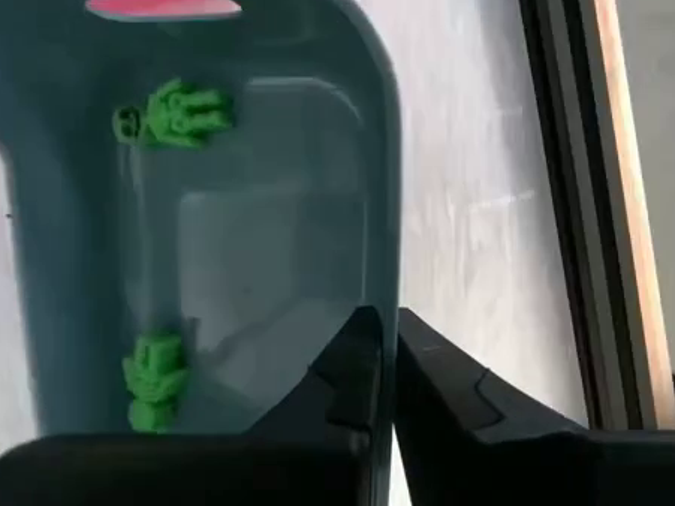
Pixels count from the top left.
Input: Camera-to-surface at x=129, y=280 range?
Output: ~18.0 centimeters
Input: From where this photo was taken, how far away is the surface at x=496, y=101?
Output: ~20.1 centimeters
Input: Give the 3D distance separating the surface at x=129, y=280 and the surface at x=72, y=87.
Output: ~6.8 centimeters
Input: So is the surface at x=71, y=195 further from the camera than 40 centimeters, would you say? Answer yes or no.
Output: no
Input: Compute the norm of the vector from the surface at x=87, y=83 to the surface at x=199, y=192.
Output: ~4.8 centimeters
Input: How far would I have to move to get from the surface at x=71, y=195 to the surface at x=312, y=154 in a straight line?
Output: ~8.3 centimeters
Input: Along the viewing direction, how far away is the surface at x=87, y=83?
Output: ~15.6 centimeters
Input: What distance separates the surface at x=72, y=87 from the camera?
Output: ~15.4 centimeters
